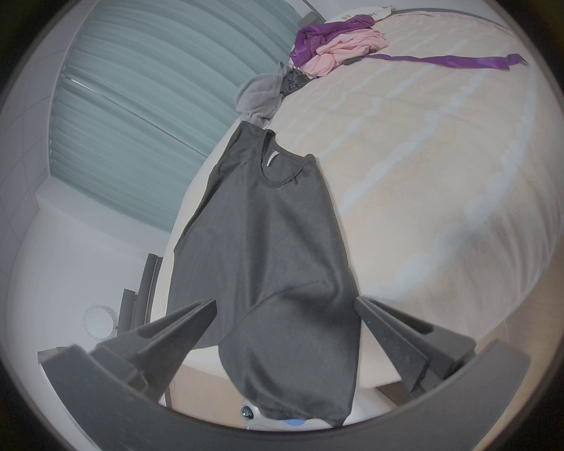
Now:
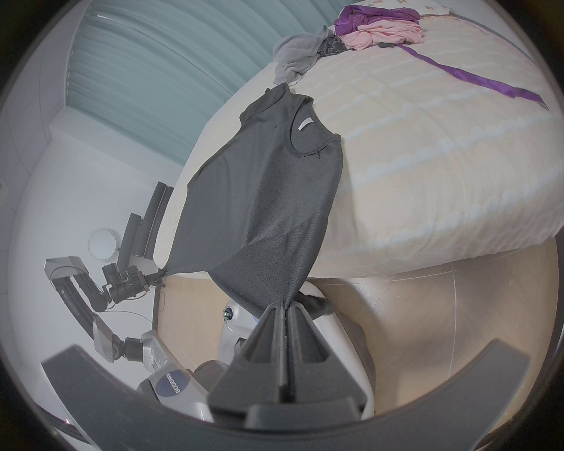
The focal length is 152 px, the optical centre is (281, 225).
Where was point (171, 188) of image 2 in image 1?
[161, 259]
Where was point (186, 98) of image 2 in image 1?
[164, 167]
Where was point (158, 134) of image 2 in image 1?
[142, 205]
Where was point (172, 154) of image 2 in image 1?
[158, 223]
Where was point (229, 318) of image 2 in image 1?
[250, 418]
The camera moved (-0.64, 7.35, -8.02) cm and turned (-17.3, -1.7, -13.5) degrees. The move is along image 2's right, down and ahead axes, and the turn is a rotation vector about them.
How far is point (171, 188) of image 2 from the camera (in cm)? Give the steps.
Match in image 1: (161, 259)
Lens distortion: too large to triangulate
Estimated depth ≈ 209.3 cm
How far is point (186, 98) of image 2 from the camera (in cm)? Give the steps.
Match in image 1: (164, 167)
Lens distortion: too large to triangulate
Estimated depth ≈ 126.4 cm
